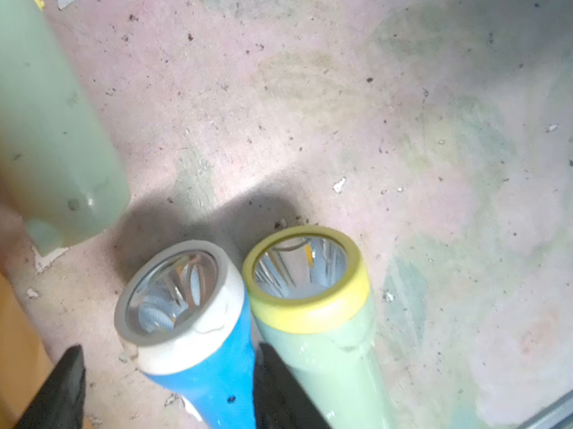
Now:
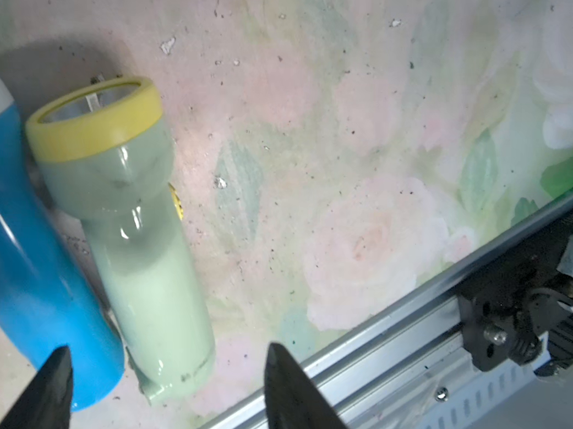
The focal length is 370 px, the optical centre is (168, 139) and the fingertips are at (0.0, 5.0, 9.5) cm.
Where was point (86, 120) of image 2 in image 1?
[324, 302]
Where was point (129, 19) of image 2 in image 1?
[306, 169]
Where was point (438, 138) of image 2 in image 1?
out of view
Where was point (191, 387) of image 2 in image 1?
out of view
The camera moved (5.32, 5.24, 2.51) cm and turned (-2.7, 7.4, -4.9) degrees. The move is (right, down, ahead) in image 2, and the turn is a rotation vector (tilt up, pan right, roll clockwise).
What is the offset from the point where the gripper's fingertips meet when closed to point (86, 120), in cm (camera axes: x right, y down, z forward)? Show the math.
Match in image 1: (324, 302)
Lens distortion: small
Corrected for the turn = (324, 302) rotated by (2.7, -7.4, 4.9) degrees = (255, 285)
Parallax in x = 255 - 86 = 169 px
Pixels from centre = 255 - 168 = 87 px
Depth = (focal length × move right - pixels from centre × move ahead) / parallax = (370 × 5.32 - 87 × 2.51) / 169 = (1968.4 - 218.37) / 169 = 1750.03 / 169 = 10.4 cm
Right of the camera = (x - centre x) × depth / focal length = (86 - 168) × 10.4 / 370 = -2.3 cm
Down from the camera = (y - centre y) × depth / focal length = (120 - 139) × 10.4 / 370 = -0.5 cm
From the fingertips = (right, down, depth) - fingertips = (-2.3, -0.5, 10.4) - (0.0, 5.0, 9.5) = (-2.3, -5.5, 0.9) cm
Would closing now pinch that exact spot? no
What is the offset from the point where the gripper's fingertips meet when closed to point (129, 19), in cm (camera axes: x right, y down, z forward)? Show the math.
Match in image 1: (306, 169)
Lens distortion: small
Corrected for the turn = (306, 169) rotated by (2.7, -7.4, 4.9) degrees = (251, 160)
Parallax in y = 160 - 19 = 141 px
Pixels from centre = 160 - 139 = 21 px
Depth = (focal length × move down - pixels from centre × move ahead) / parallax = (370 × 5.24 - 21 × 2.51) / 141 = (1938.8 - 52.71) / 141 = 1886.09 / 141 = 13.4 cm
Right of the camera ≈ -1.4 cm
Down from the camera ≈ -4.1 cm
From the fingertips = (right, down, depth) - fingertips = (-1.4, -4.1, 13.4) - (0.0, 5.0, 9.5) = (-1.4, -9.1, 3.9) cm
Would closing now pinch that exact spot? no
